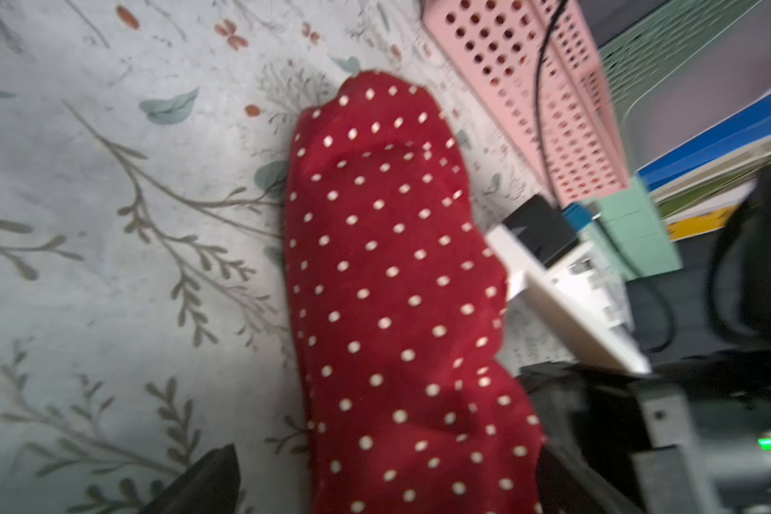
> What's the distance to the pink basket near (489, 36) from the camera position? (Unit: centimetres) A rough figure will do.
28 cm
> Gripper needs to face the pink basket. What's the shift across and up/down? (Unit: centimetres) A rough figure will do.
Right: 10 cm and up: 14 cm
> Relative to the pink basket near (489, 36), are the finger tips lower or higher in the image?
Lower
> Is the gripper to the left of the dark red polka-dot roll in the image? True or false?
True
